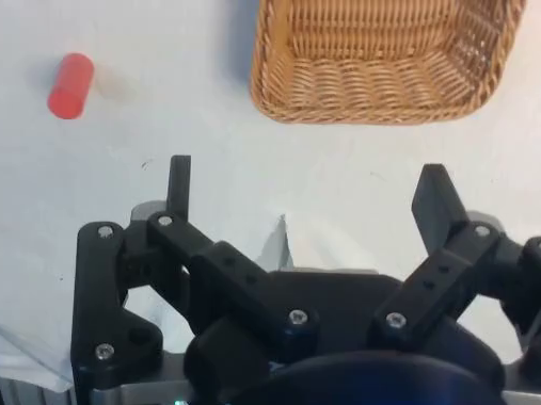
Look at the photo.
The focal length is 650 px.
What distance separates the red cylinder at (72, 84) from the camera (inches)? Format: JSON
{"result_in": 21.1}

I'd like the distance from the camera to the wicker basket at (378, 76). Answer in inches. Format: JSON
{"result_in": 21.5}

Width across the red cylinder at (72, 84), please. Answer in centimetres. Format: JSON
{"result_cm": 3.0}

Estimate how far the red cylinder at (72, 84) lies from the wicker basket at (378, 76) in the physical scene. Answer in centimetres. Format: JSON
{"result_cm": 25.5}

